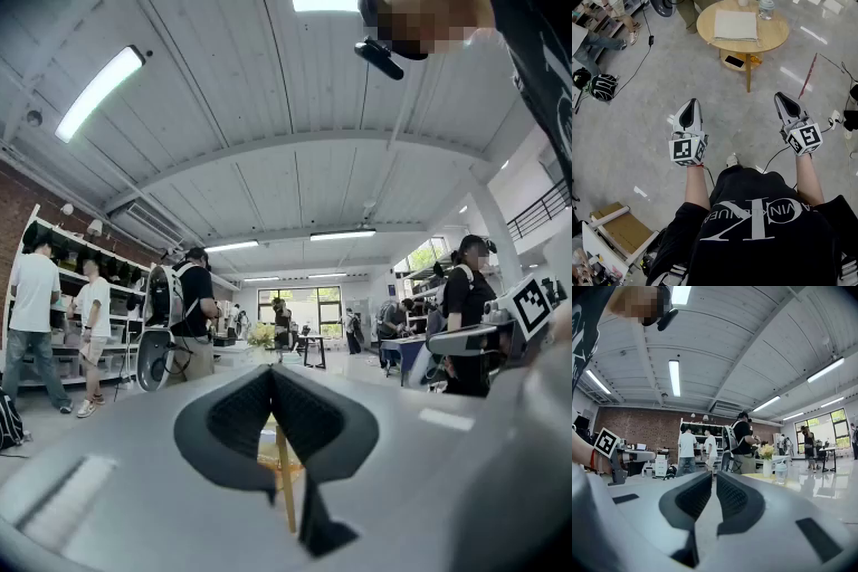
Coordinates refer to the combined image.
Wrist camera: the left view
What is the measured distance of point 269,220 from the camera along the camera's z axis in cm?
311.6

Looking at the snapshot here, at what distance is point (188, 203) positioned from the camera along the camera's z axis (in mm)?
2379

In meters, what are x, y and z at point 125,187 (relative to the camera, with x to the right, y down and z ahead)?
(-2.426, -1.529, 1.687)

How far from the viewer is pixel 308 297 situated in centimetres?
588.2

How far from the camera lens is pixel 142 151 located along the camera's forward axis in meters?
1.27

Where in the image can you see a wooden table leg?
(286, 480)

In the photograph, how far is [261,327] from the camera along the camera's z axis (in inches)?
35.51

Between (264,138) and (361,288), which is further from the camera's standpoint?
(361,288)

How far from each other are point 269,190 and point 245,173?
47.5 centimetres

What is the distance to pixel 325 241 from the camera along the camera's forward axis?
13.200 feet

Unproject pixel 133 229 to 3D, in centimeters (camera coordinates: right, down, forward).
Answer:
(-281.1, -105.2, 232.4)

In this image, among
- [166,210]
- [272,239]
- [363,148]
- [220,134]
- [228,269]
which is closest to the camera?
[220,134]

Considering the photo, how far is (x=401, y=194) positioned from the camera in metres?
2.34

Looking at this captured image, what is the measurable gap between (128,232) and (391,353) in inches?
212.56

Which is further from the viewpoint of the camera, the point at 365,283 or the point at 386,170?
the point at 365,283

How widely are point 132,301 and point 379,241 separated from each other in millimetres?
5327

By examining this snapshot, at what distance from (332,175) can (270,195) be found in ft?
3.19

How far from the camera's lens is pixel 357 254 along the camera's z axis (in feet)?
15.76
